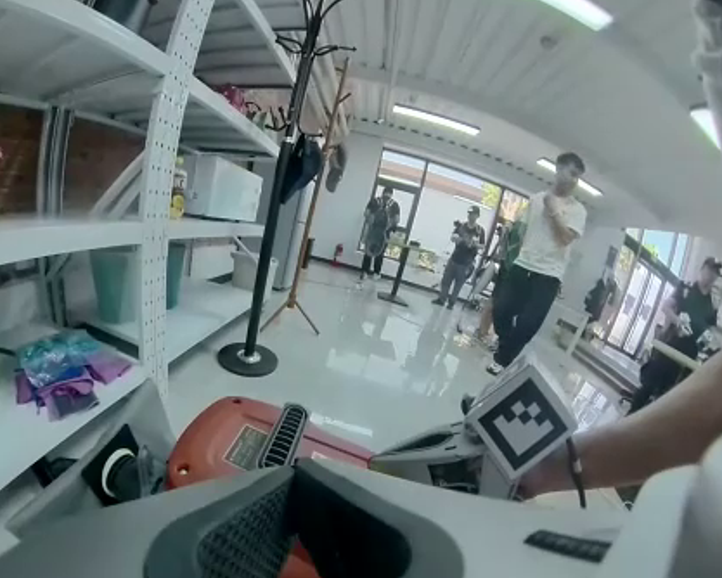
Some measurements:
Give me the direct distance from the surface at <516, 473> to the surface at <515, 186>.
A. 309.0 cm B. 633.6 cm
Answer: B.
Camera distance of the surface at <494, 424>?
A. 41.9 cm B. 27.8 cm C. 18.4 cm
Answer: C.
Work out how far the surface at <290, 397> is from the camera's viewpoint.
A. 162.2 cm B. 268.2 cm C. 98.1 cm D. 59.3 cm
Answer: C.
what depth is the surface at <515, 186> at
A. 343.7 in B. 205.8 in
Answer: B.
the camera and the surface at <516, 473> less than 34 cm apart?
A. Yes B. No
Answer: A.
